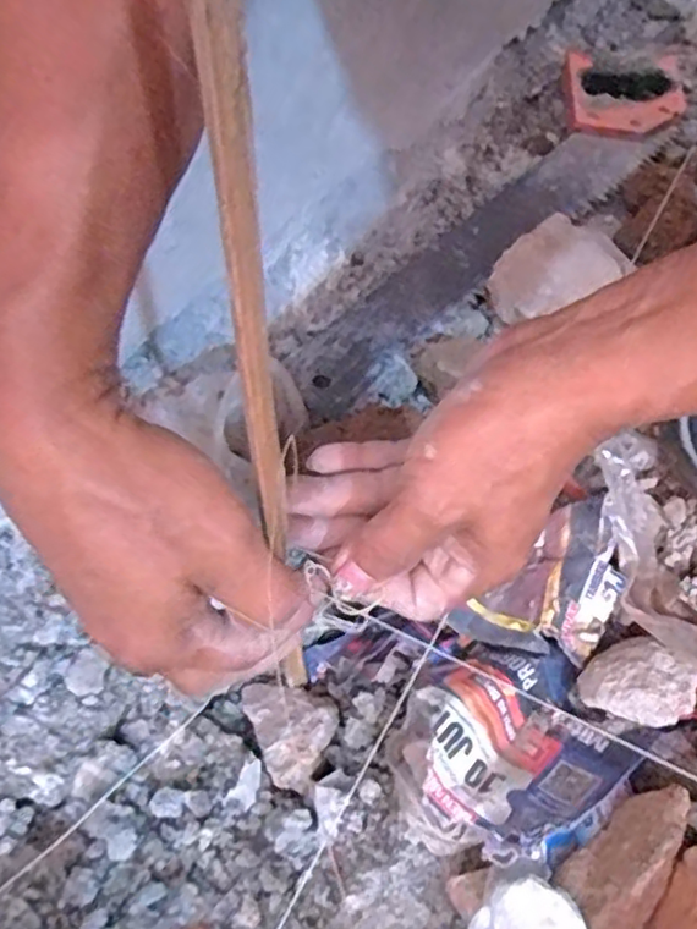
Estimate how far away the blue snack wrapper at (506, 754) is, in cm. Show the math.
Endpoints: (389, 744), (651, 744)
Physical size ≈ 10.3 cm
Size in the image = 651 - 389 = 262 px
Focal length ≈ 750 px
Depth = focal length · physical size / size in the image = 750 · 10.3 / 262 = 29.5 cm
